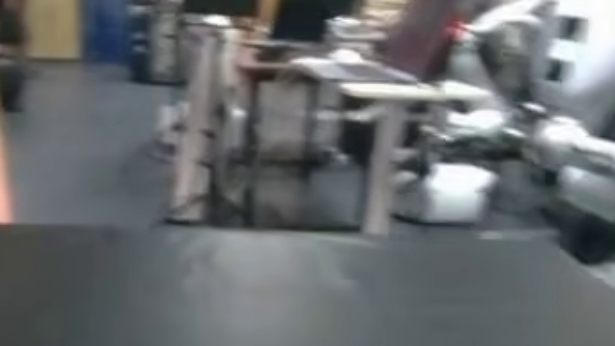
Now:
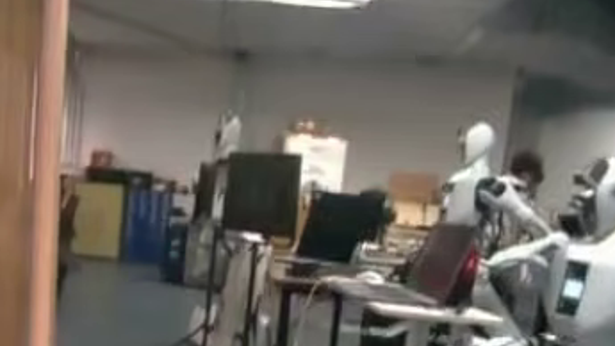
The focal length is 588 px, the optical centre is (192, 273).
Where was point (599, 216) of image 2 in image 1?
out of view
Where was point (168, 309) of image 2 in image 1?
[135, 110]
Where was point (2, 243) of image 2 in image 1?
out of view
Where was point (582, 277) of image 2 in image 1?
[574, 36]
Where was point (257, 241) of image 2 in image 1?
[219, 25]
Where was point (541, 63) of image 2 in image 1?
out of view
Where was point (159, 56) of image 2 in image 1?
out of view
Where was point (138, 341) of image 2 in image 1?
[107, 148]
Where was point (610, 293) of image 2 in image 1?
[603, 52]
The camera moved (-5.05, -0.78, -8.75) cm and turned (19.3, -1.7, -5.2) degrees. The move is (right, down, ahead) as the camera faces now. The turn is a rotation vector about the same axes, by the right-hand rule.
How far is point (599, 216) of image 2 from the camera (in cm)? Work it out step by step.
Match in image 1: out of view, so can't triangulate
Estimated depth ≈ 165.2 cm
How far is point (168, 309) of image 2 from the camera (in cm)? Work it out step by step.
Match in image 1: (135, 110)
Lens distortion: small
Without the rotation = (135, 110) rotated by (-19.3, 1.7, 5.2) degrees = (160, 308)
Disparity in x = 160 − 168 = -8 px, too small to triangulate
Estimated depth ≈ 511.0 cm
